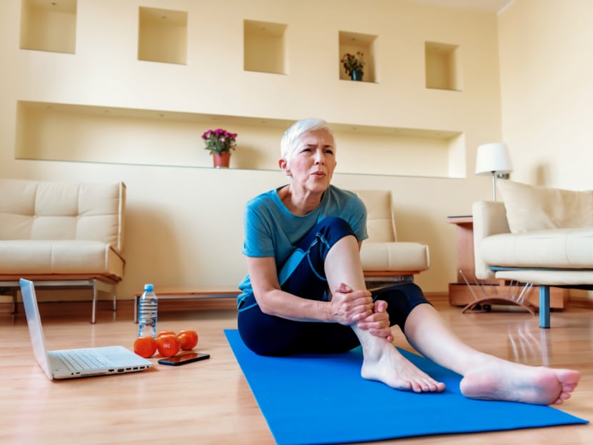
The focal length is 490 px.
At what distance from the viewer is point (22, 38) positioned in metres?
4.00

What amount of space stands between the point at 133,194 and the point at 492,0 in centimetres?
384

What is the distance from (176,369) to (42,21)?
3861 mm

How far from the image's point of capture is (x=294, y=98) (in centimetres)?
444

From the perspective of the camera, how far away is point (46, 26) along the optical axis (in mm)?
4271

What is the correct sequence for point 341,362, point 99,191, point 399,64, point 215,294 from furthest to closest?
point 399,64, point 99,191, point 215,294, point 341,362

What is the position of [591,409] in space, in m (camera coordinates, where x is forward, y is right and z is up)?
(1.11, 0.67, -0.43)

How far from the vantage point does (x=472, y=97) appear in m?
4.84

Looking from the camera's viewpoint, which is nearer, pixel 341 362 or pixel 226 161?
pixel 341 362

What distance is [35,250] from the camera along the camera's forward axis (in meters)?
2.82

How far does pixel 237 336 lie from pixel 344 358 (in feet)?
2.53

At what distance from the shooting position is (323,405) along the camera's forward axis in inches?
43.3

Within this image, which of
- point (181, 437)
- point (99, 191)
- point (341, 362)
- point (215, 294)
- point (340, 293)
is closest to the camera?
point (181, 437)

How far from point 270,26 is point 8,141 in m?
2.41

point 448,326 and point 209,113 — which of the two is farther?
point 209,113

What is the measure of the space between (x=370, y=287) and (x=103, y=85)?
272 centimetres

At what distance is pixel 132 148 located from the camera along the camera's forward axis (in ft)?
14.3

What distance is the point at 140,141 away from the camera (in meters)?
4.38

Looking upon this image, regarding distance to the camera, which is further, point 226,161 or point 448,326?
point 226,161

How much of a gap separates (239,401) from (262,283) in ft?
1.12

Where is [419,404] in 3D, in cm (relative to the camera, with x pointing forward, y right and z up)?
(110, 28, -41)

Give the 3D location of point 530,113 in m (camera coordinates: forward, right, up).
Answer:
(4.47, 2.15, 1.00)

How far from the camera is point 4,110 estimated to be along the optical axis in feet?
12.7
